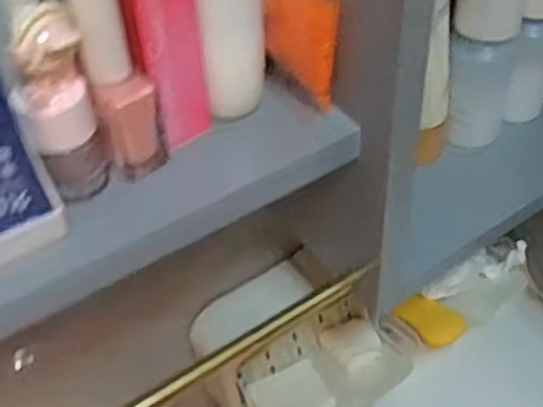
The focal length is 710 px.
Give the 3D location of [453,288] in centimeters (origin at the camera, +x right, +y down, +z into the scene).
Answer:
(14.4, 6.7, 55.4)

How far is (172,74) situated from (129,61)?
0.02 metres

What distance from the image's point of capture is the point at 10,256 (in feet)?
0.93

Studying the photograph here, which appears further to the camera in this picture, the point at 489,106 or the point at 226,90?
the point at 489,106

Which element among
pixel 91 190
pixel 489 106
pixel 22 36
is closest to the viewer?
pixel 22 36

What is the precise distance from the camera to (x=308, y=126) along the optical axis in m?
0.34

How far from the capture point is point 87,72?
0.29m

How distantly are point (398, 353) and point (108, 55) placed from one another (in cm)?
33.7

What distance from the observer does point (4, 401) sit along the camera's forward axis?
52.4 cm

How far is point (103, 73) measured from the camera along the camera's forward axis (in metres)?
0.29

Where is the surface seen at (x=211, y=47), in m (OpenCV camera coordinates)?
(-0.025, -0.066, 0.310)

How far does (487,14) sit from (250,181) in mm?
196

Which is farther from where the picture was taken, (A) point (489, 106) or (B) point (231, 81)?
(A) point (489, 106)

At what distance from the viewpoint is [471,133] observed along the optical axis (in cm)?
47.4

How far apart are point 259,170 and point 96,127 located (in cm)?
7.3

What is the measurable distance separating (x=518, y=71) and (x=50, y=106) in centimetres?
31.5

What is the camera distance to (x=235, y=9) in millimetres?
306

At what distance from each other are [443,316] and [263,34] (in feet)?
0.98

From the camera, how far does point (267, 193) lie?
0.32 meters

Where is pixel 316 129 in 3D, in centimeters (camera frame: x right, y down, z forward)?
(2.1, -3.5, 33.4)

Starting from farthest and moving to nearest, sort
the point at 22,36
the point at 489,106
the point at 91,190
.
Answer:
the point at 489,106, the point at 91,190, the point at 22,36

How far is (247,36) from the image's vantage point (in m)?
0.32

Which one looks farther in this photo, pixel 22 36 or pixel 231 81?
pixel 231 81
